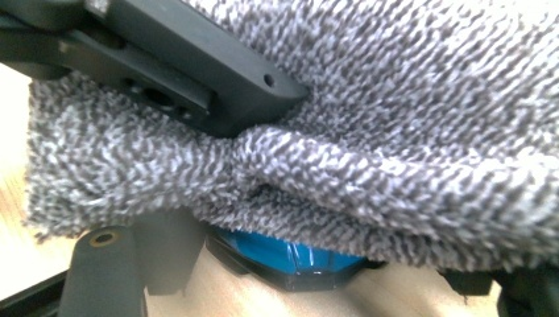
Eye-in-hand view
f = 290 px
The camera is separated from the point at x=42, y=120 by 63mm.
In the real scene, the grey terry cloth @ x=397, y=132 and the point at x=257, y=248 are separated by 50mm, point to point.
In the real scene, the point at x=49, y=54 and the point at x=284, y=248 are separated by 67mm, point to point.
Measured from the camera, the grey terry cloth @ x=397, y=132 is 58mm away.
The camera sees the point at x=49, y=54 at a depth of 44mm.
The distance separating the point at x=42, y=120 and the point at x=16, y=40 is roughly 27mm.
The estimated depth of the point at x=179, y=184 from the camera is 66mm.
